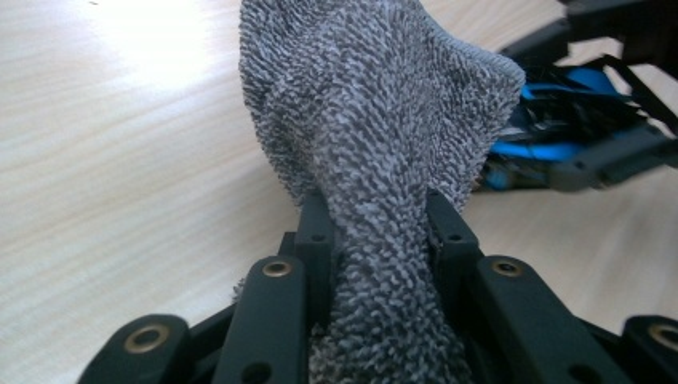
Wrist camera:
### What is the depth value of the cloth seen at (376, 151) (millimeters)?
Approx. 84 mm.

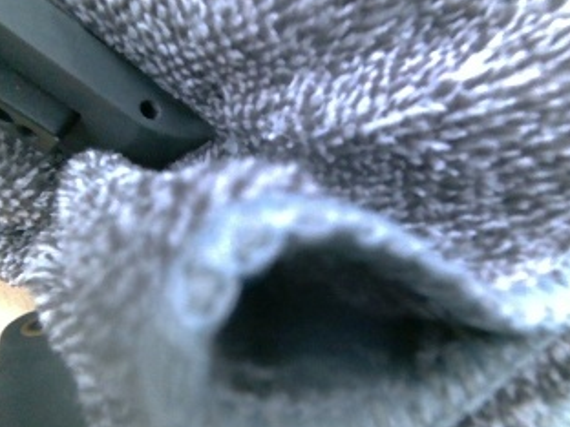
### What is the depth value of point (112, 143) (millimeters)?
Approx. 55 mm.

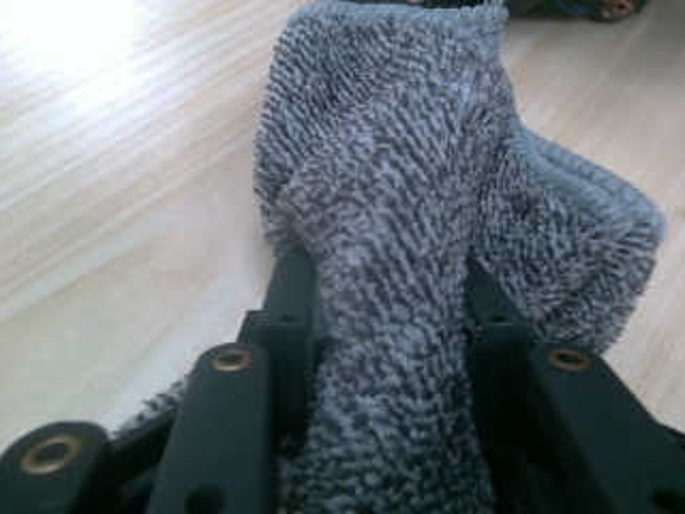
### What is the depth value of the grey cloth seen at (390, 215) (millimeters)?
Approx. 81 mm.

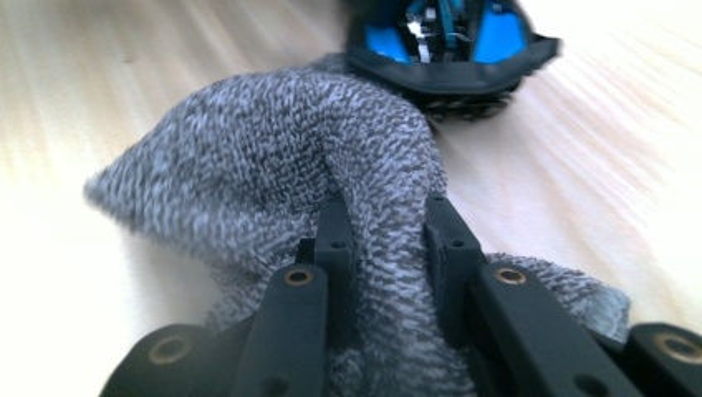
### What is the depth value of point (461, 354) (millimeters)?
Approx. 70 mm.

